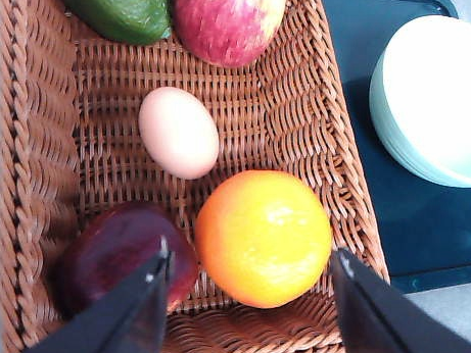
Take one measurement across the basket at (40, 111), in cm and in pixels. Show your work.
Physical span ≈ 20.2 cm
Opposite edges: (0, 134), (337, 63)
Apparent span = √((337 − 0)² + (134 − 63)²) = 344 px
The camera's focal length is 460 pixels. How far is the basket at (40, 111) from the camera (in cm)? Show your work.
Depth = focal length × physical span ÷ apparent span = 460 × 20.2 ÷ 344 = 27.0 cm
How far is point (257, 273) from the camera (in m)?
0.241
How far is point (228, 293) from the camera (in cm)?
25.5
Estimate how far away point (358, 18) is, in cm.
41.7
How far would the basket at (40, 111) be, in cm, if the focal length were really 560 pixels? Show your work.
Depth = focal length × physical span ÷ apparent span = 560 × 20.2 ÷ 344 = 32.9 cm
